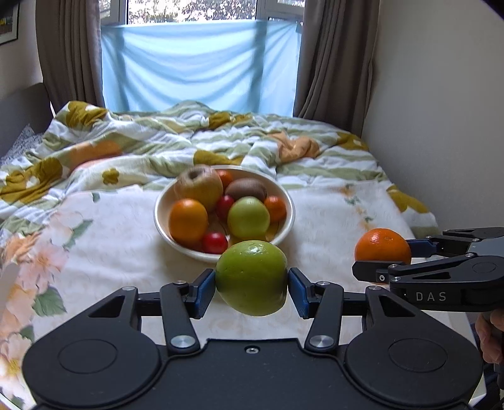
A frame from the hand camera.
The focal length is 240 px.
The green apple @ (251, 271) measures 4 centimeters across.
Measured from the camera, the green apple @ (251, 271) is 13 centimeters away.
